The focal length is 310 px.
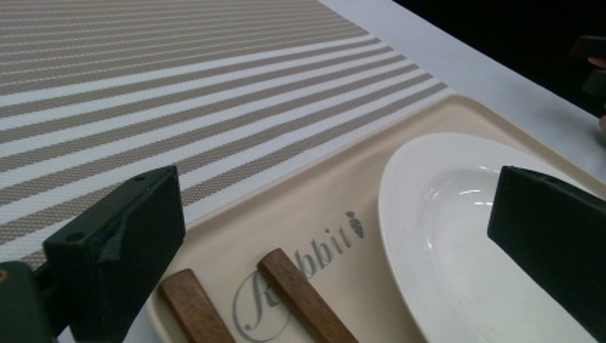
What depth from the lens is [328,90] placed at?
314 mm

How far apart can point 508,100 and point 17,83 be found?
519 millimetres

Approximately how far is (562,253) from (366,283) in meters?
0.116

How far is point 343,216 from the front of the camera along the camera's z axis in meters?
0.206

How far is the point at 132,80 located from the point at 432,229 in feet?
0.840

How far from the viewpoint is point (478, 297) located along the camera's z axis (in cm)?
19.1

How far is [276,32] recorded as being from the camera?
0.374m

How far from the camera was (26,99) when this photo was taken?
0.677ft

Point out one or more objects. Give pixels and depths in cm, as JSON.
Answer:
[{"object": "plate", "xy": [443, 236], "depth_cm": 21.8}, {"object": "tray", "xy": [286, 215], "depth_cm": 19.5}, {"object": "knife handle", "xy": [190, 303], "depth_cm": 13.5}]

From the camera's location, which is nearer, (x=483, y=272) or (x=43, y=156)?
(x=43, y=156)

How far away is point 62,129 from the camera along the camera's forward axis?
7.77 inches

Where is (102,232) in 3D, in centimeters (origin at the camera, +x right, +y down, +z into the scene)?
(-3.8, 1.2, 5.9)

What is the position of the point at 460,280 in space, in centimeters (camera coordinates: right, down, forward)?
(10.1, 7.0, 19.6)

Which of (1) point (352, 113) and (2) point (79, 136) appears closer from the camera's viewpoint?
(2) point (79, 136)

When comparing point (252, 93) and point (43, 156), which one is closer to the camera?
point (43, 156)

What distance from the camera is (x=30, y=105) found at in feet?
0.668

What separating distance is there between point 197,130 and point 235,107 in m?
0.042

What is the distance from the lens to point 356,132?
27.9 centimetres
